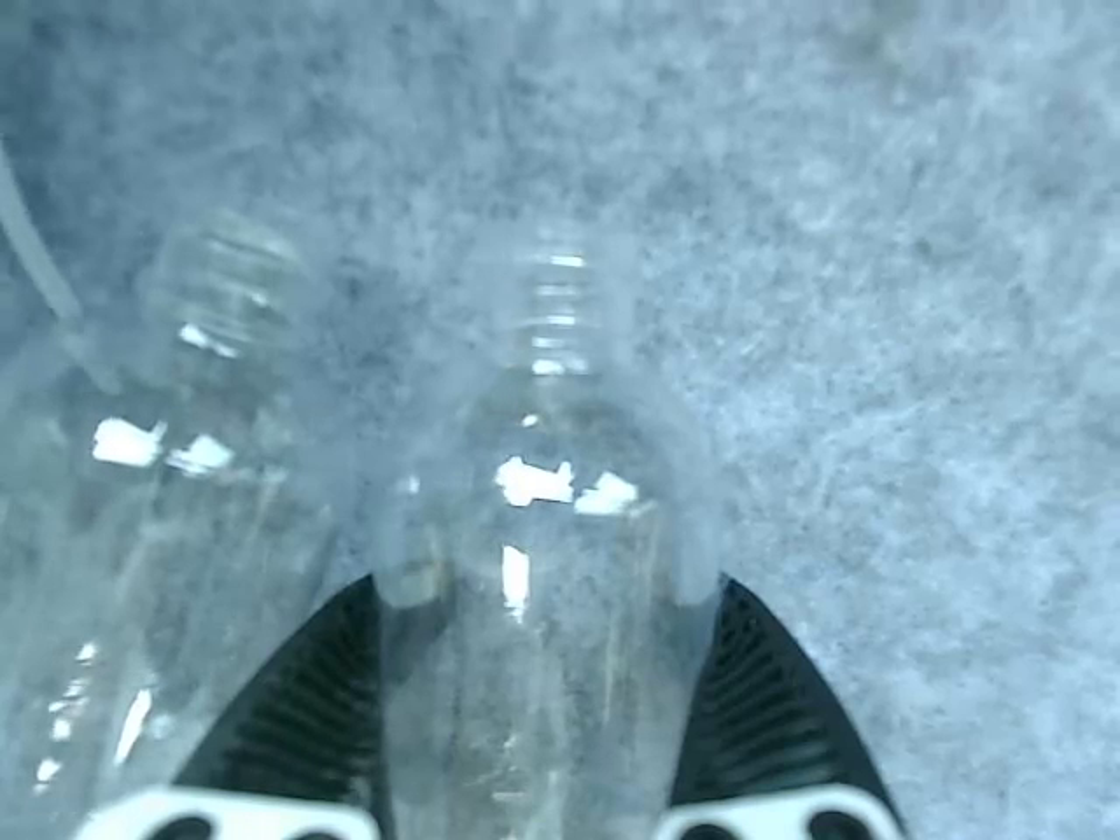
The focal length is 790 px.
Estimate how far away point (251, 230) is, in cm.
10.3
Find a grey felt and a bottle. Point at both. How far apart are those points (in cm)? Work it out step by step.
Grey felt: pixel (865, 191), depth: about 10.0 cm
Bottle: pixel (546, 578), depth: about 10.9 cm
Difference across the image: about 6.5 cm
Depth difference = 10.9 - 10.0 = 0.9 cm
Straight-line distance = sqrt(difference across the image^2 + depth difference^2) = sqrt(6.5^2 + 0.9^2) = 6.6 cm
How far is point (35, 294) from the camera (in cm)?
10.7
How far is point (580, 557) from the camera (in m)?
0.11
